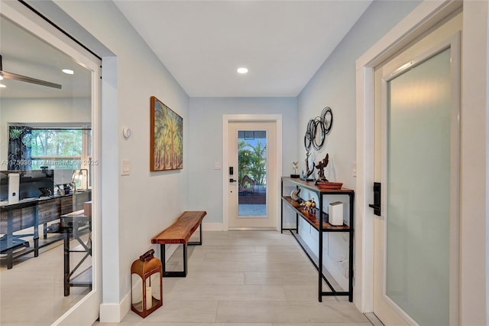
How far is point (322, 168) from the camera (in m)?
2.434
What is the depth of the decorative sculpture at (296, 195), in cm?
343.8
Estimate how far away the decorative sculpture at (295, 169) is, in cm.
365.4
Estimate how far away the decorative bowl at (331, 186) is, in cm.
197.6
